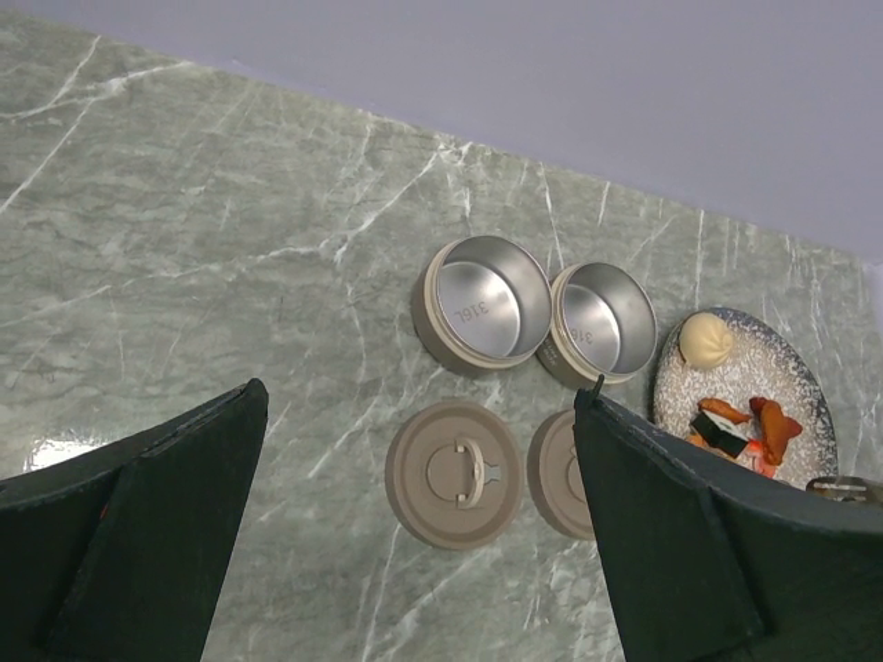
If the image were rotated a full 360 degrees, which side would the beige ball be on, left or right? Right
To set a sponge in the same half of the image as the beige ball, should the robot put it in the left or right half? Right
